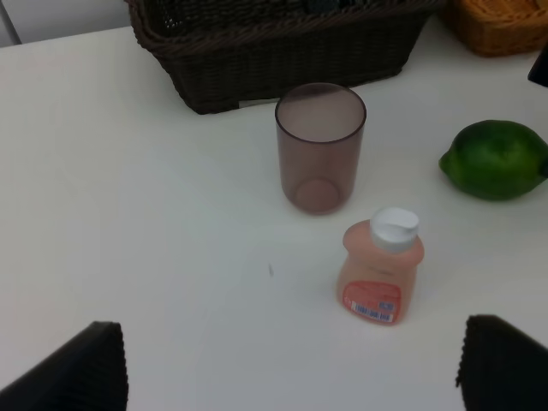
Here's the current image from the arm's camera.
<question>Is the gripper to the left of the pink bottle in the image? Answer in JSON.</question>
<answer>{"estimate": true}</answer>
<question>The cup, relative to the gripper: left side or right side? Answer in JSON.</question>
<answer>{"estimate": "right"}</answer>
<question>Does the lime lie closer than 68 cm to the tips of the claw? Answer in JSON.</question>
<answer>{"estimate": true}</answer>
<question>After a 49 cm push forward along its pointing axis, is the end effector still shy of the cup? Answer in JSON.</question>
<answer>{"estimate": false}</answer>
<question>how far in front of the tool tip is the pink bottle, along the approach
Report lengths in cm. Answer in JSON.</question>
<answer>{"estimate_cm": 18.4}</answer>
